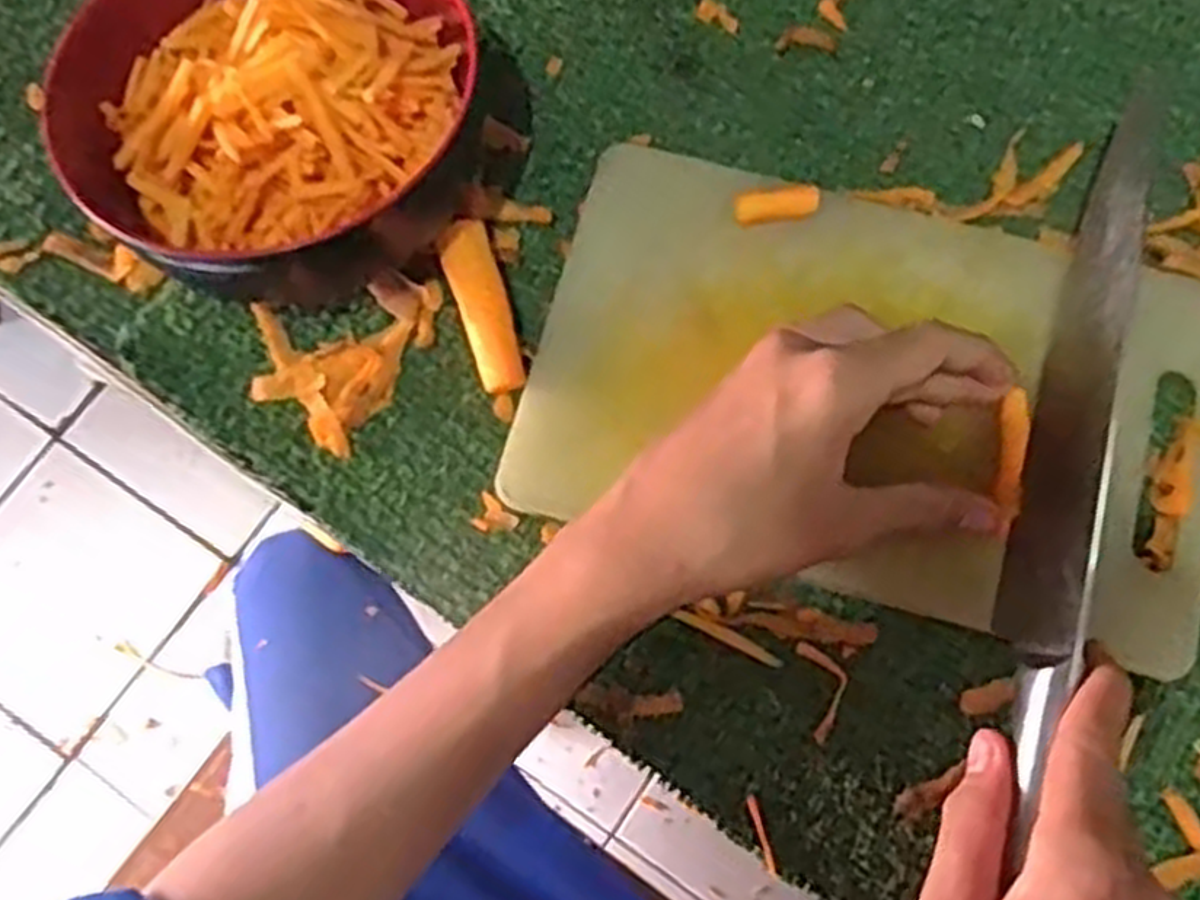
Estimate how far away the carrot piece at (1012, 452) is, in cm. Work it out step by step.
Endpoints: (1016, 386), (1005, 518)
Actual span ≈ 4.6 cm
Span in pixels = √((1016 − 1005)² + (518 − 386)²) = 132 px
Focal length ≈ 1070 px
Distance = focal length × actual span ÷ span in pixels = 1070 × 4.6 ÷ 132 = 37.3 cm
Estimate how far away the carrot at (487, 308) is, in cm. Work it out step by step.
Endpoints: (456, 221), (513, 394)
Actual span ≈ 6.6 cm
Span in pixels = √((513 − 456)² + (394 − 221)²) = 182 px
Distance = focal length × actual span ÷ span in pixels = 1070 × 6.6 ÷ 182 = 38.8 cm
